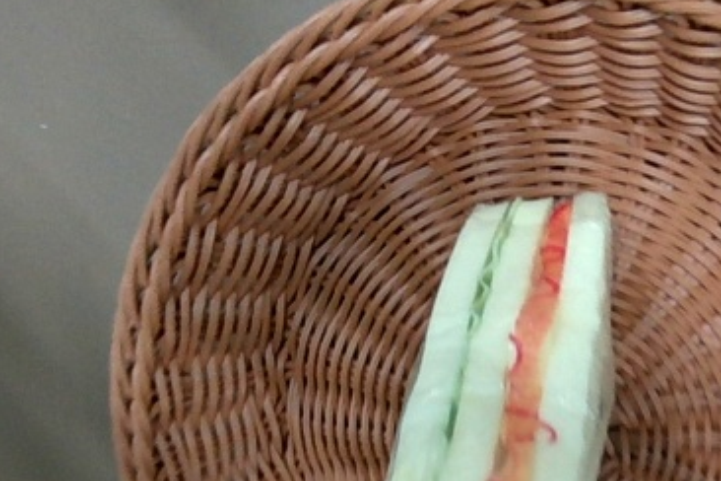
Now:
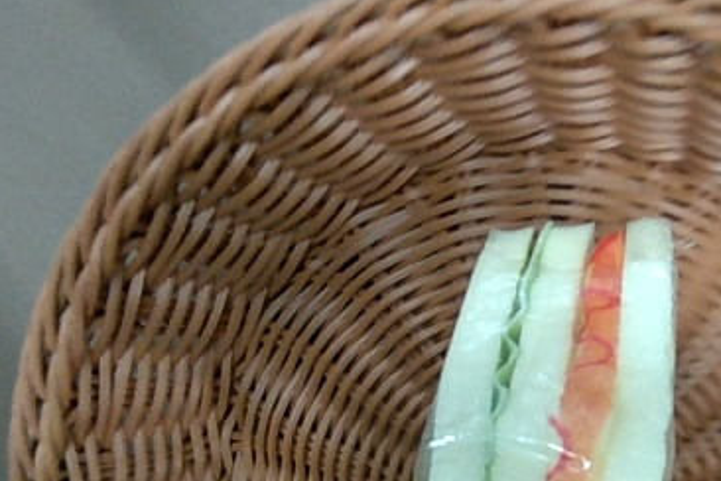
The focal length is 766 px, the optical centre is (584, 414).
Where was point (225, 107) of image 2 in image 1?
[282, 80]
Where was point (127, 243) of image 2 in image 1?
[203, 196]
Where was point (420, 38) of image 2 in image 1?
[438, 18]
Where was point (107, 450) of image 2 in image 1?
[187, 374]
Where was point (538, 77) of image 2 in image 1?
[535, 48]
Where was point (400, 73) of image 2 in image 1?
[422, 48]
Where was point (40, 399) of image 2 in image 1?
[134, 328]
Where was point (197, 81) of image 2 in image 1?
[260, 59]
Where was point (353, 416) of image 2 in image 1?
[388, 344]
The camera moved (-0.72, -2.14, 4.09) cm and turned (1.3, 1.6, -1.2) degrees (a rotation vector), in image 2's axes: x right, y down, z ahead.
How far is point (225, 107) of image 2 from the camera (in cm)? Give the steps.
In image 1: (282, 80)
Lens distortion: small
Without the rotation = (282, 80) rotated by (-1.3, -1.6, 1.2) degrees = (267, 90)
Parallax in x = 267 - 225 = 42 px
Pixels from centre = 267 - 584 = -317 px
Depth = (focal length × move right - pixels from centre × move ahead) / parallax = (766 × (-0.72) - (-317) × 4.09) / 42 = (-551.52 - (-1296.53)) / 42 = 745.01 / 42 = 17.7 cm
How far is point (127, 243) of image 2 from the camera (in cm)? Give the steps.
In image 1: (203, 196)
Lens distortion: small
Without the rotation = (203, 196) rotated by (-1.3, -1.6, 1.2) degrees = (183, 203)
Parallax in x = 183 - 127 = 56 px
Pixels from centre = 183 - 584 = -401 px
Depth = (focal length × move right - pixels from centre × move ahead) / parallax = (766 × (-0.72) - (-401) × 4.09) / 56 = (-551.52 - (-1640.09)) / 56 = 1088.57 / 56 = 19.4 cm
